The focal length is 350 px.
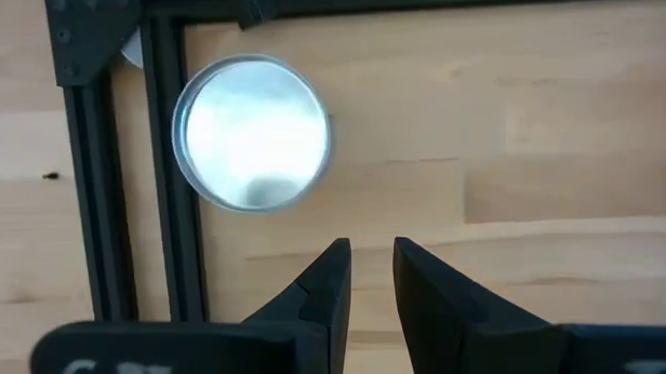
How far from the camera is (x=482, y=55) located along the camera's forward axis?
23.0 centimetres

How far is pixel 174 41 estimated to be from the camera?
224mm

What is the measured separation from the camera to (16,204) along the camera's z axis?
0.821 ft

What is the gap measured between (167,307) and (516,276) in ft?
0.830

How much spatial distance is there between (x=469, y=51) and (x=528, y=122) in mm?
62

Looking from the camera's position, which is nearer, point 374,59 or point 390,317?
point 374,59

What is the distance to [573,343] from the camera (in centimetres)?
3.4

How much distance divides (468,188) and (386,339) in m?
0.126

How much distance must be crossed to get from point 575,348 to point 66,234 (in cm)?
30.7

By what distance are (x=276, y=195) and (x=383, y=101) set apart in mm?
108

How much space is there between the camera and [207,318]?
0.254 meters

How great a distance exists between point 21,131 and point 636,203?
431 millimetres

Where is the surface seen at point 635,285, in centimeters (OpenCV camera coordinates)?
(21.8, 7.2, 24.7)

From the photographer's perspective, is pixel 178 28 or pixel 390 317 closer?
pixel 178 28

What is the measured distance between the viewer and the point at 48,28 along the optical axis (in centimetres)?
23.2

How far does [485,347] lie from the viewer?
0.051 m

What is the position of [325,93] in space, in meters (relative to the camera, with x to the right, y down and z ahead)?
(-0.005, -0.063, 0.236)

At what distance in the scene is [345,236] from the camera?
24.9 cm

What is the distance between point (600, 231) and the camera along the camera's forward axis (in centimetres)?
24.3

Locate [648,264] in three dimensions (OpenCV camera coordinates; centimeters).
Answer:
(22.5, 5.5, 24.5)

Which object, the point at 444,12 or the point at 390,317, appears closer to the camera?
the point at 444,12
